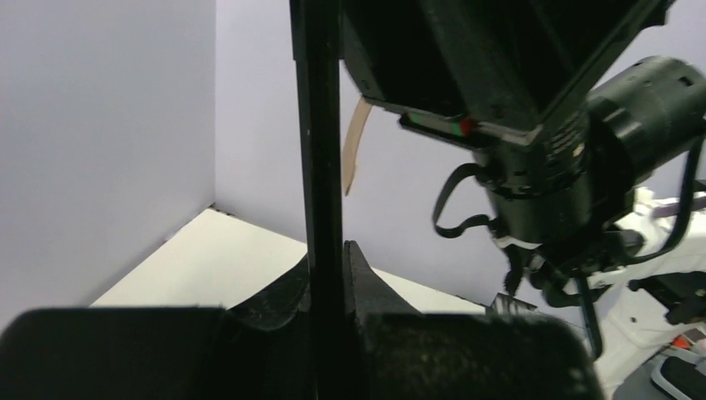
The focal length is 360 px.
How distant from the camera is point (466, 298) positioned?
2.879 ft

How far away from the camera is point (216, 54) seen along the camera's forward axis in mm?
763

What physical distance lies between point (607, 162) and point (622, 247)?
6.7 centimetres

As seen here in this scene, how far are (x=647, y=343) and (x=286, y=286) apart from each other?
1.601ft

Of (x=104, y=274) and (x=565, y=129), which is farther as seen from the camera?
(x=104, y=274)

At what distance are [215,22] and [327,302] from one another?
31.44 inches

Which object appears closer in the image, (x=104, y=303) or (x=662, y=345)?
(x=662, y=345)

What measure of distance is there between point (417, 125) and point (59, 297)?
677 millimetres

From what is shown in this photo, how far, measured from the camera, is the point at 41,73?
0.440m

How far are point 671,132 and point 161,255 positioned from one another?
0.816m

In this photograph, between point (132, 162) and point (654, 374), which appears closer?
point (132, 162)

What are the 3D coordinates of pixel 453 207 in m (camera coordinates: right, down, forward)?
(0.220, 0.005, 0.776)

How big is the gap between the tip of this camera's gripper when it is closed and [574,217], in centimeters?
14.0

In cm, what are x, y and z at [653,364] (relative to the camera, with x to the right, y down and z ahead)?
(61.9, 32.6, 72.7)

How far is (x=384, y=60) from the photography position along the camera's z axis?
139 millimetres

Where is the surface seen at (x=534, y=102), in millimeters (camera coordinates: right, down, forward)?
(55, -31, 107)

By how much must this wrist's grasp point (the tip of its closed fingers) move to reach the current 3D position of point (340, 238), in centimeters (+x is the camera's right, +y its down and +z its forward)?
(0.3, -0.9, -6.5)

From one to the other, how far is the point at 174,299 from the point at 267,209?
0.327m

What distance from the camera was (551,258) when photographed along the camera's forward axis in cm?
21.9

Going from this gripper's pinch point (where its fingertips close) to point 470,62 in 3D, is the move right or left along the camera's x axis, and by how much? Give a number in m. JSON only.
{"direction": "right", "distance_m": 0.040}

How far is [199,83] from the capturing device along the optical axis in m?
0.742

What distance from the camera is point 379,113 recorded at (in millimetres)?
724

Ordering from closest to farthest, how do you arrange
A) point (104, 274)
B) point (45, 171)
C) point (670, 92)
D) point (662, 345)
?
point (670, 92)
point (662, 345)
point (45, 171)
point (104, 274)

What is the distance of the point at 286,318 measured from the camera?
0.067 m

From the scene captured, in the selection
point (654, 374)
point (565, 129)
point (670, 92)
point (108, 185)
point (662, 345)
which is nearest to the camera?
point (565, 129)

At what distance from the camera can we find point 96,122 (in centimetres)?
53.7

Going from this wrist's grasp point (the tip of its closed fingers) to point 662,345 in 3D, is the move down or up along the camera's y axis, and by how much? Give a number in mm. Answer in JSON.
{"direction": "down", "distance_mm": 141}
